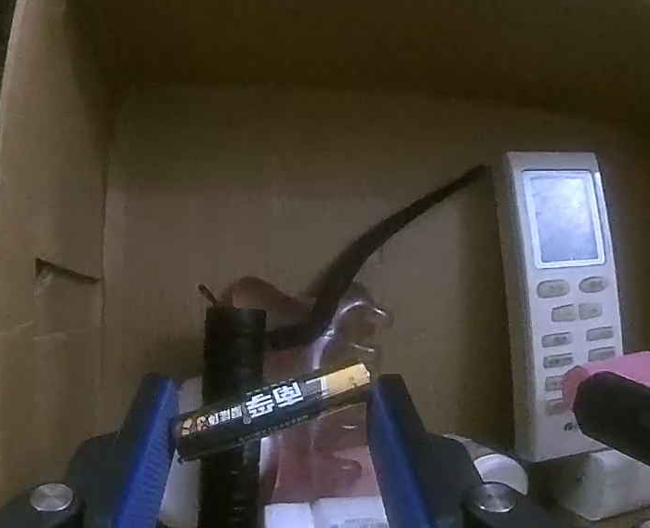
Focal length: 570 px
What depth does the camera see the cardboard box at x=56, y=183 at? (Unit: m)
0.137 m
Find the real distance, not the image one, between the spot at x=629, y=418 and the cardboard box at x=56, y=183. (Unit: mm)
161 mm
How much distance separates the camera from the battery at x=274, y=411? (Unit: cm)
11.4 cm
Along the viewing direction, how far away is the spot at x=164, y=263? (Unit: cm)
20.2 cm
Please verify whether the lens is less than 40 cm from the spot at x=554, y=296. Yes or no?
Yes
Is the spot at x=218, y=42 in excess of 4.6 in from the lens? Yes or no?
Yes
